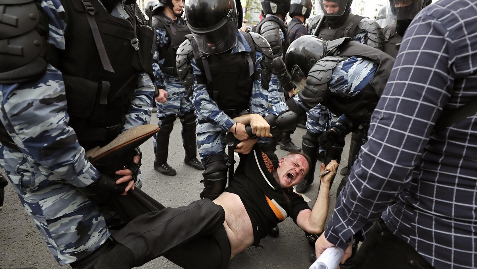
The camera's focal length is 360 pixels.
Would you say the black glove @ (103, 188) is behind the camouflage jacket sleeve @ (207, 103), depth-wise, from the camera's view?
No.
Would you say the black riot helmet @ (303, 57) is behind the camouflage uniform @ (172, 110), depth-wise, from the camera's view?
No.
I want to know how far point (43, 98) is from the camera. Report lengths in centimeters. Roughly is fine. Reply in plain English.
In this image, the depth of point (43, 98) is roughly 117 cm.
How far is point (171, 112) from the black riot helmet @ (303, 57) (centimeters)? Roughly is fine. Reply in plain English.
The black riot helmet @ (303, 57) lies at a distance from point (171, 112) of about 147 cm.
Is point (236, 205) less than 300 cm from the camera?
Yes.
